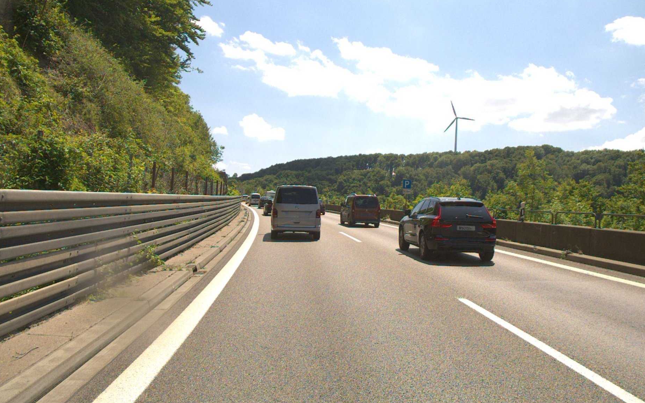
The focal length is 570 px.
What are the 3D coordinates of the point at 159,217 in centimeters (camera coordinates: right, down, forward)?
(-326, 30, 1134)

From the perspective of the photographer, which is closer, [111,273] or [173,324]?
[173,324]

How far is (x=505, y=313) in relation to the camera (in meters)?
7.77

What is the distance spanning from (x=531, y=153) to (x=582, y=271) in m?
19.0

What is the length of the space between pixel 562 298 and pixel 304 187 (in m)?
12.2

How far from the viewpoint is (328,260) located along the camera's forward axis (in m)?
14.2

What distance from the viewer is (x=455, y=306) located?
324 inches

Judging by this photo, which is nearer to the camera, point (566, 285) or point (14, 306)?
point (14, 306)

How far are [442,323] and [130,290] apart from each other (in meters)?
4.56

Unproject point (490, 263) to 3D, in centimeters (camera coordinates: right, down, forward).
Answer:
(429, 151, 1442)

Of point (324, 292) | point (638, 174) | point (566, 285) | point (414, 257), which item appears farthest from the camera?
point (638, 174)

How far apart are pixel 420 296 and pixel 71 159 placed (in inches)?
234

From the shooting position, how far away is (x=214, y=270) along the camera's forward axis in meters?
11.8

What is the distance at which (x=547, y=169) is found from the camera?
29.8 meters

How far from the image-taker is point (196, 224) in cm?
1621

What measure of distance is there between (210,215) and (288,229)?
107 inches

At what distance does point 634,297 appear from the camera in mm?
9351

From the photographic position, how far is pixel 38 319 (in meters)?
6.03

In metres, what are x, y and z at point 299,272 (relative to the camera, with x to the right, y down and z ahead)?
(-0.48, 1.40, 11.65)

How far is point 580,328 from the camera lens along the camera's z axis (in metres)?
6.99

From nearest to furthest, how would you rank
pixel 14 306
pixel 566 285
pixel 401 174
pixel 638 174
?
pixel 14 306
pixel 566 285
pixel 638 174
pixel 401 174

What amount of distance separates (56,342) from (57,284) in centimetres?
147
